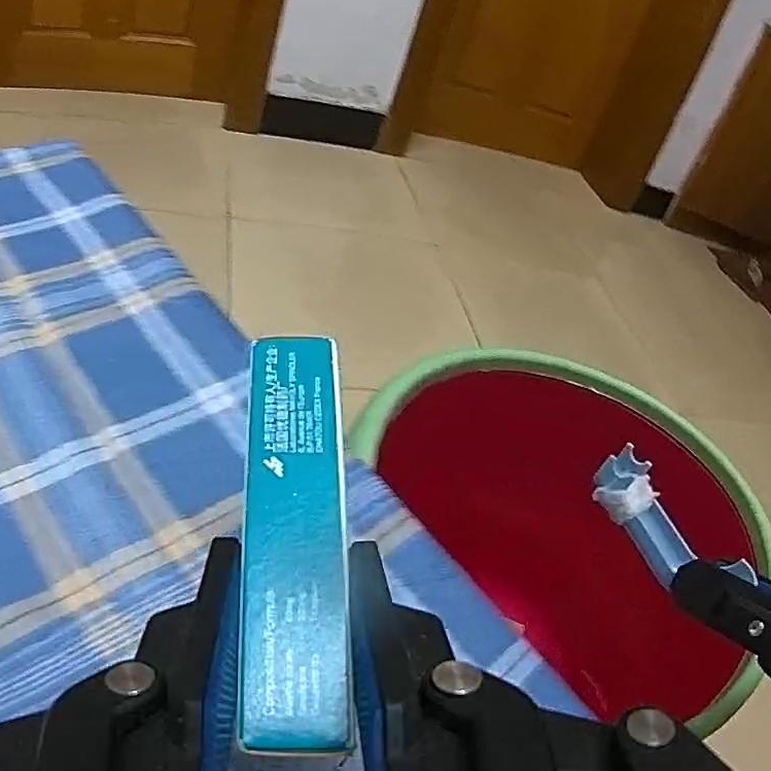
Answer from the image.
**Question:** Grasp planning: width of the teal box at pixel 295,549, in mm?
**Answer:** Probably around 18mm.

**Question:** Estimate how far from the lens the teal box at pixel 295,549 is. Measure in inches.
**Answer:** I'd say 4.3in.

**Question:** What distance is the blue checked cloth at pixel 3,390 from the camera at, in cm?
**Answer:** Approximately 23.2cm.

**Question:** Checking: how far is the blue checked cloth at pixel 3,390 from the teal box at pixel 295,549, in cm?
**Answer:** Close to 17.3cm.

